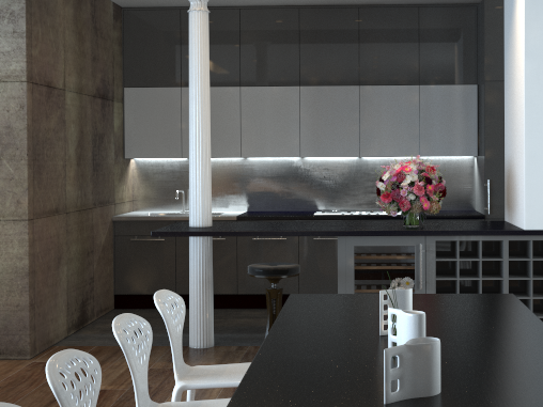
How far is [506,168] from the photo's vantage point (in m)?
7.59

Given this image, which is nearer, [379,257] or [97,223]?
[379,257]

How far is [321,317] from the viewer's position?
14.3ft

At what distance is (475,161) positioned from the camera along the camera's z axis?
9724 mm

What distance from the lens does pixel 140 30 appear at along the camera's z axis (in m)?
9.64

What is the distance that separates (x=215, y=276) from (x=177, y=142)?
56.5 inches

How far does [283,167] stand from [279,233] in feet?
10.2

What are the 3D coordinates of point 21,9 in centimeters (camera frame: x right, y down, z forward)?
(-181, -142, 700)

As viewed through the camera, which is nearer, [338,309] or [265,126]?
[338,309]

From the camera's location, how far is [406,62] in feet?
30.8

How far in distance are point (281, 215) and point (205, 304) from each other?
80.9 inches

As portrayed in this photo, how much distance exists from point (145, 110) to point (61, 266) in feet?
7.87

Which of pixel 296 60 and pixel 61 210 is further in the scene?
pixel 296 60

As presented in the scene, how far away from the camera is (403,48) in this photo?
9375 millimetres

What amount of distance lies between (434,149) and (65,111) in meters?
3.64

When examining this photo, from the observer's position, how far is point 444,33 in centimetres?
932

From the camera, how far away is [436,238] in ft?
22.4

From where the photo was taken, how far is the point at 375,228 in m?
7.06

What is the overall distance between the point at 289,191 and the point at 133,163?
65.7 inches

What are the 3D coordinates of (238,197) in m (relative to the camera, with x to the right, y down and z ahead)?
(-0.34, -0.07, 9.99)

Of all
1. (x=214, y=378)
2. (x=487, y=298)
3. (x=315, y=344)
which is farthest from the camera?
(x=487, y=298)

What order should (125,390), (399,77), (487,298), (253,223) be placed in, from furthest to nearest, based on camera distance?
(399,77) → (253,223) → (125,390) → (487,298)

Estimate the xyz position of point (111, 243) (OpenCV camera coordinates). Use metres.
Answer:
(-1.53, 0.38, 9.30)
